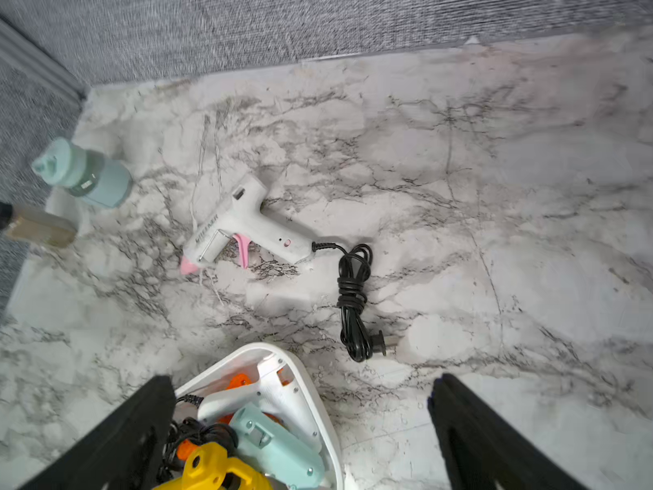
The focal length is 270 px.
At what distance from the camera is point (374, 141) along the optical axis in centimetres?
38.0

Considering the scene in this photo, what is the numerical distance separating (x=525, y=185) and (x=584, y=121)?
0.095 m

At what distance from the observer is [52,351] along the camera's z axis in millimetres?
405

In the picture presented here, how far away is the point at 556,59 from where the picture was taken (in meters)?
0.357

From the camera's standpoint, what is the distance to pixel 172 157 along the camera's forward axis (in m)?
0.451

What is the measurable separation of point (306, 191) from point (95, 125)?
0.492 metres

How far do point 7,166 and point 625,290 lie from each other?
927 millimetres

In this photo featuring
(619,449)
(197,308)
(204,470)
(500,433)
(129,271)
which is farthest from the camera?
(129,271)

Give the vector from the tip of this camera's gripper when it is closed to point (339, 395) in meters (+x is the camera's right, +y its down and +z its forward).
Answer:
(0.021, 0.108, 0.216)

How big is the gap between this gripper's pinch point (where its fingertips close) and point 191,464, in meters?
0.200

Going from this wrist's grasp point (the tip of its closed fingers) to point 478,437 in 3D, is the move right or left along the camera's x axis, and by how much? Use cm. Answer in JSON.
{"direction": "right", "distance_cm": 4.8}

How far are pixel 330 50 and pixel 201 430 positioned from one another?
500 mm

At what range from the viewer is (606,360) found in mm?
278

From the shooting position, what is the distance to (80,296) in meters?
0.420

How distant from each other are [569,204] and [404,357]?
0.232m

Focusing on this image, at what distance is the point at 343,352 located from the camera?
1.058ft

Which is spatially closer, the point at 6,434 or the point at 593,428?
the point at 593,428

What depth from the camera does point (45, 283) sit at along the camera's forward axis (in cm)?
44.2

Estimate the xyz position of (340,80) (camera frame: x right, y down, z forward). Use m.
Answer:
(0.020, -0.234, 0.414)

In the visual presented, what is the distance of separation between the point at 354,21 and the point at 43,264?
648 millimetres

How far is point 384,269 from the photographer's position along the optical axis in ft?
1.104

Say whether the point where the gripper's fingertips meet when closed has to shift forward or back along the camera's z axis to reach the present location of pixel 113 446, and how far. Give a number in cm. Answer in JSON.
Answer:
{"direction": "back", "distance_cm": 3.2}

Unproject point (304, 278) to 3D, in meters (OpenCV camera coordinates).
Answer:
(-0.030, 0.039, 0.353)

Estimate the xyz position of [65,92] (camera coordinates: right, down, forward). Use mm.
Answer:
(-559, -305, 529)

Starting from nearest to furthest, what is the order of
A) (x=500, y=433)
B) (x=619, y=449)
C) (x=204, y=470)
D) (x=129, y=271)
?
(x=500, y=433), (x=204, y=470), (x=619, y=449), (x=129, y=271)

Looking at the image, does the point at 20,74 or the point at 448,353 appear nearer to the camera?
the point at 448,353
